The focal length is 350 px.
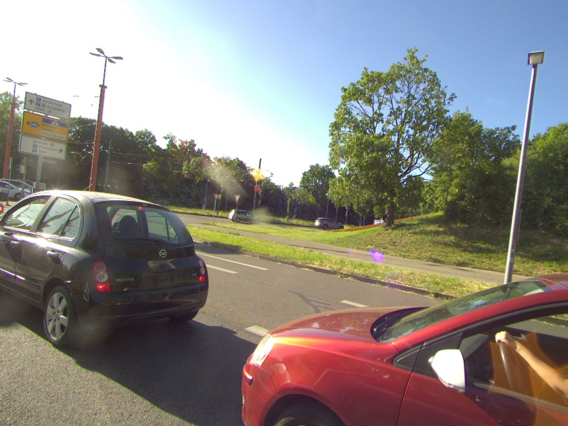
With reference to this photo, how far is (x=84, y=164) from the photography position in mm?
64196

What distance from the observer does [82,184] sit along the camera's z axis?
69861 mm

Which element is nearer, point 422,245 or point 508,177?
point 422,245

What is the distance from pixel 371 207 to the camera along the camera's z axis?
134 ft

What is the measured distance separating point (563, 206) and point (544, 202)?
1.00 m

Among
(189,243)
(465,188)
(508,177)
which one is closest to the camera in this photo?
(189,243)

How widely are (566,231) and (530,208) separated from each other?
6.25 ft

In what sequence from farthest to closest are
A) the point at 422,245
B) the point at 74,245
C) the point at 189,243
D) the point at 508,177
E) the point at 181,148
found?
the point at 181,148
the point at 508,177
the point at 422,245
the point at 189,243
the point at 74,245

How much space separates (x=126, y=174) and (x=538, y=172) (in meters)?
64.9

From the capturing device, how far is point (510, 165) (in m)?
22.6

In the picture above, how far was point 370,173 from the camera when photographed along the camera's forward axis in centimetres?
2015

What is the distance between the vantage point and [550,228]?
675 inches

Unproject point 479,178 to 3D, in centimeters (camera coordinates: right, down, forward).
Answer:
(1102, -190, 1921)

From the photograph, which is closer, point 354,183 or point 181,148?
point 354,183

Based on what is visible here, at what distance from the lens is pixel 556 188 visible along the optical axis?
17878mm

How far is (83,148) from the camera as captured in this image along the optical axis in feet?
214

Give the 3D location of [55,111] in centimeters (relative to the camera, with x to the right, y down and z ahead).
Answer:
(-1322, -565, 2123)

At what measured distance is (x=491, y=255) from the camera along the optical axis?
1602cm

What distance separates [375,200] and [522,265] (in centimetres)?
2673

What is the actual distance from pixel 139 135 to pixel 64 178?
15867 mm

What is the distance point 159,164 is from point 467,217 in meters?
65.4

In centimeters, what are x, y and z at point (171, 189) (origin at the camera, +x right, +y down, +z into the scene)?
(-2261, -465, 7239)

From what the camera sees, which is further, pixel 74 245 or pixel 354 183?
pixel 354 183
